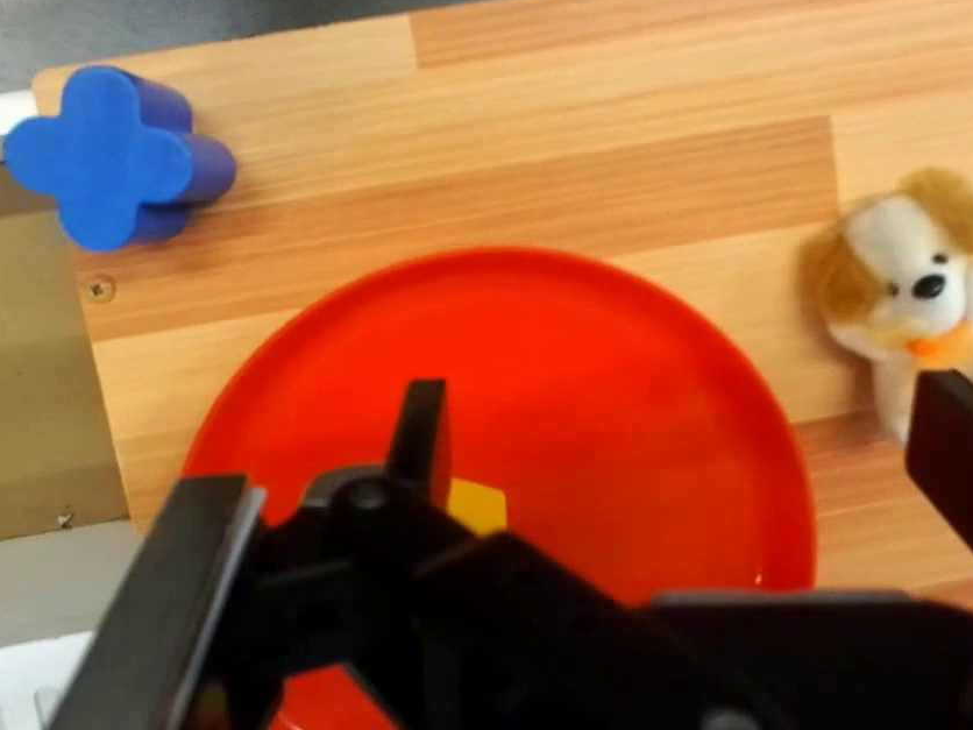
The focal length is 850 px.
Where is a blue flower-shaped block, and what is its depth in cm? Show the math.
Position in the image: (116, 157)
Edge pixels: (61, 97), (182, 228)
Span in pixels = sqrt((182 - 61)**2 + (228 - 97)**2) = 178 px
Real span ~ 4.3 cm
Distance = focal length * real span / span in pixels = 850 * 4.3 / 178 = 20.5 cm
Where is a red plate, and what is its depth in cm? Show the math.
Position in the image: (618, 423)
Edge pixels: (255, 353), (806, 475)
Span in pixels = sqrt((806 - 255)**2 + (475 - 353)**2) = 564 px
Real span ~ 15.9 cm
Distance = focal length * real span / span in pixels = 850 * 15.9 / 564 = 24.0 cm
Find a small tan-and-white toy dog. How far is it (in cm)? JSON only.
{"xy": [908, 280], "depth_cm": 22.5}
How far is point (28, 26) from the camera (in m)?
0.79
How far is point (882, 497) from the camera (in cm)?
26.9
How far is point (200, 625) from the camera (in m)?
0.09
